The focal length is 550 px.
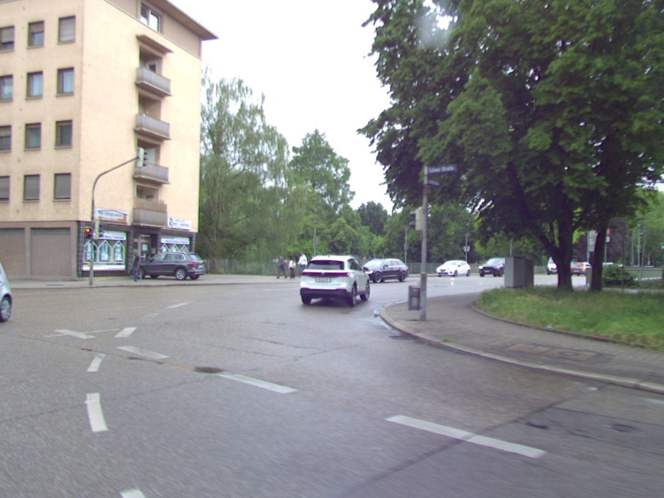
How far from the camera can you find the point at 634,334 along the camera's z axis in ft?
32.4

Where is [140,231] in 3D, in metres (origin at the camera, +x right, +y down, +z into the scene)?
(-11.98, -1.10, 34.88)

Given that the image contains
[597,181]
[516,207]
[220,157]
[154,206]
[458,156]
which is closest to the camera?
[597,181]

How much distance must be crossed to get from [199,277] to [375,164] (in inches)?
607

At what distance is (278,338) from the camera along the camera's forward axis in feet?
36.8

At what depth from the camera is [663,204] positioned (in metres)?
23.7

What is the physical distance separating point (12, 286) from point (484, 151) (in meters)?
12.3

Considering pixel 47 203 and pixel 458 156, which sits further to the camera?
pixel 47 203

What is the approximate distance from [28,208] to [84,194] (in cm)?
364

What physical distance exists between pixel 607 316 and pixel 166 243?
102 feet

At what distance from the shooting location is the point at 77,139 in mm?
30449

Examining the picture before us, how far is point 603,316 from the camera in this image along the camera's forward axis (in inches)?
465

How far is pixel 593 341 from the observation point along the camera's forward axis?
10433 mm

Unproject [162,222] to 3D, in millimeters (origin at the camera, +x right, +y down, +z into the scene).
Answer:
(-10962, -1677, 36051)

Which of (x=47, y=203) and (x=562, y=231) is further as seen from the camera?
(x=47, y=203)

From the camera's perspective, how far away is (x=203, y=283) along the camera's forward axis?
110 ft

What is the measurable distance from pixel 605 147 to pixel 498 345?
1029 centimetres

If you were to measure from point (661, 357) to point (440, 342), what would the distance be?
12.4 feet

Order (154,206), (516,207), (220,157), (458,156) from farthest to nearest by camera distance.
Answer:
(220,157)
(154,206)
(516,207)
(458,156)

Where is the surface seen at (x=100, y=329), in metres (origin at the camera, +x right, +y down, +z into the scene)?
(-4.99, 1.70, 12.04)

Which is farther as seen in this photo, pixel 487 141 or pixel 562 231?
pixel 562 231

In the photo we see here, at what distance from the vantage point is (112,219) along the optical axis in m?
32.5

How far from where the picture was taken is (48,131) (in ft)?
102
